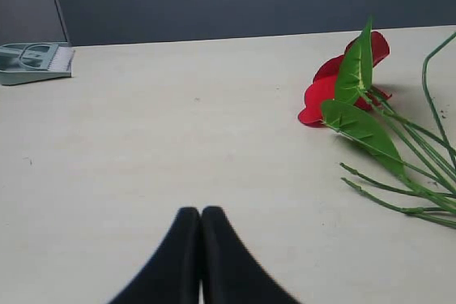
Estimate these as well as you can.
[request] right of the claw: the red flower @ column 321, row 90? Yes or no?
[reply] yes
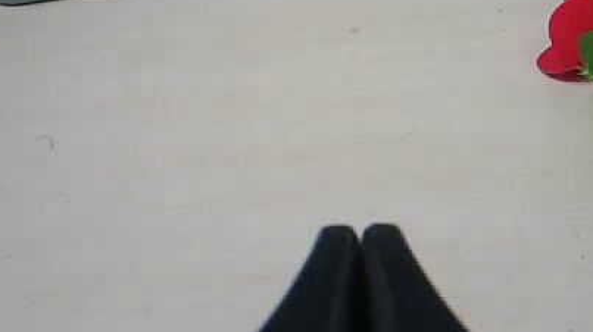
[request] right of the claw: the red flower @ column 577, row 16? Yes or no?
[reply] yes
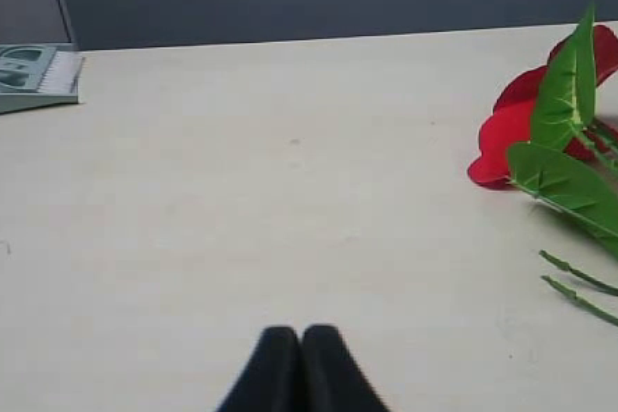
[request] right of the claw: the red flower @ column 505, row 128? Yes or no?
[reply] yes
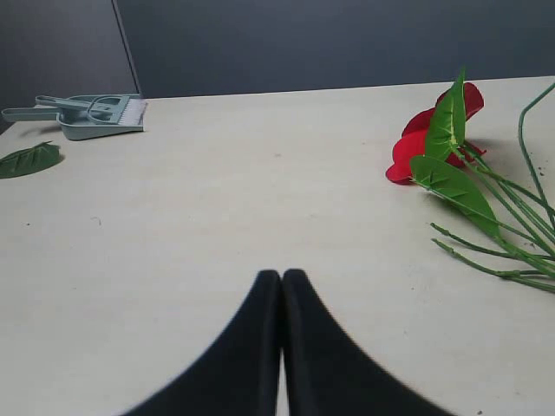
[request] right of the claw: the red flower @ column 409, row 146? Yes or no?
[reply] yes
